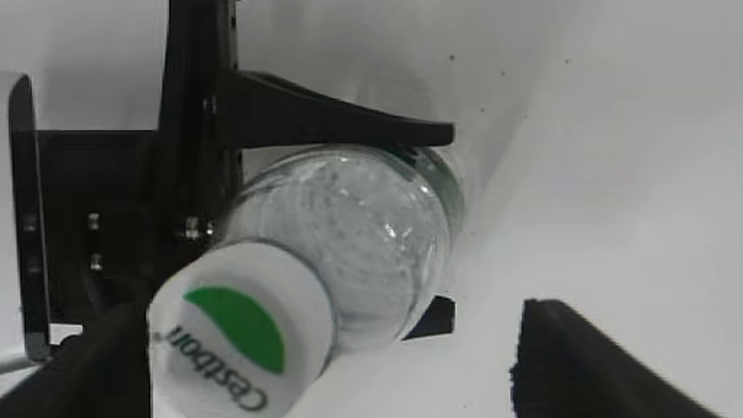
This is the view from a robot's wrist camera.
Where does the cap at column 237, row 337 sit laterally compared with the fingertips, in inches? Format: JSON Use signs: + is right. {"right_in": -0.6}
